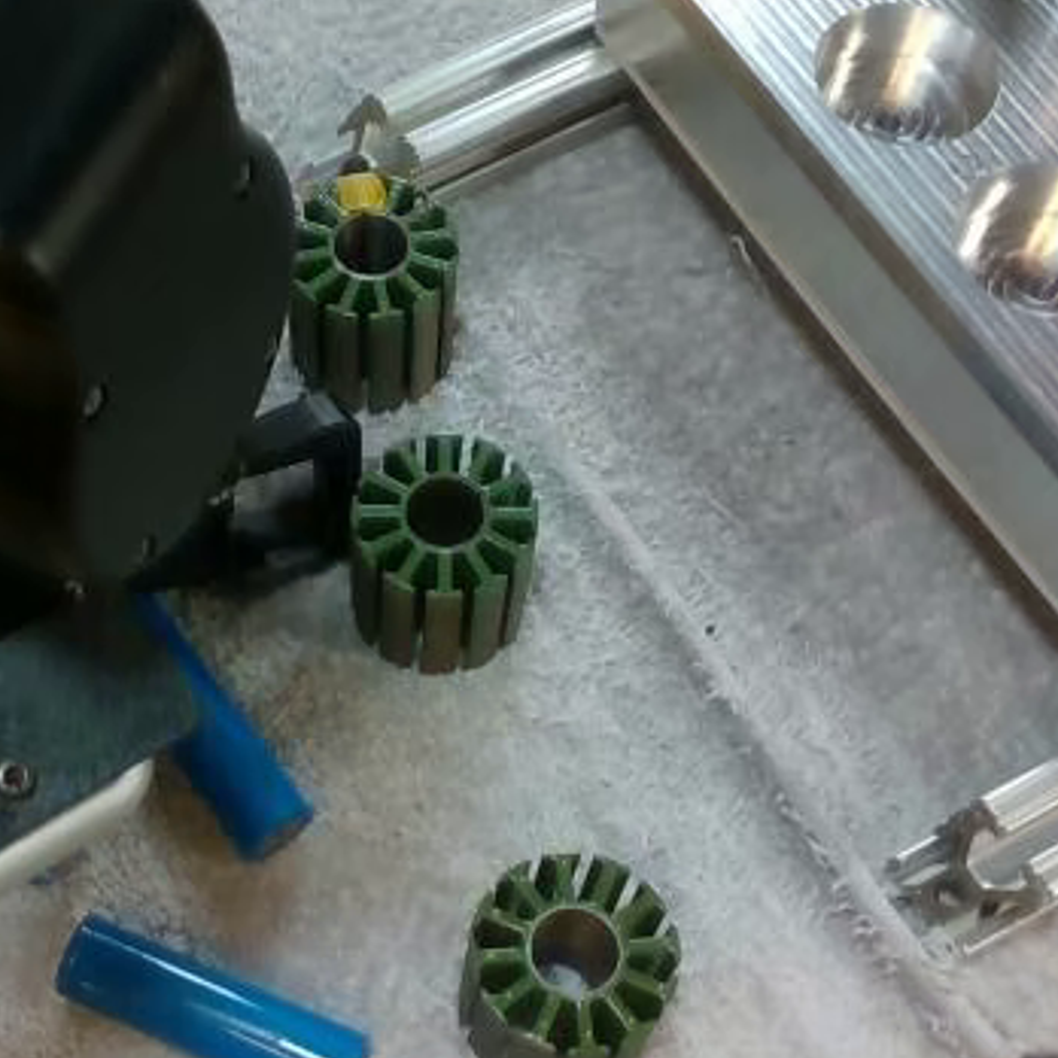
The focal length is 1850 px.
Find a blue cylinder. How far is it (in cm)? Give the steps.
Position in the image: (199, 1007)
Opposite edges: (195, 1054), (230, 976)
Span in pixels = sqrt((230 - 195)^2 + (1054 - 976)^2) = 85 px
True span: about 1.7 cm
Distance = focal length * true span / span in pixels = 1850 * 1.7 / 85 = 37.0 cm
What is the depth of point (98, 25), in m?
0.189
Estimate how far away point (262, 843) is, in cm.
38.5
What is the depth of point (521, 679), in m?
0.410
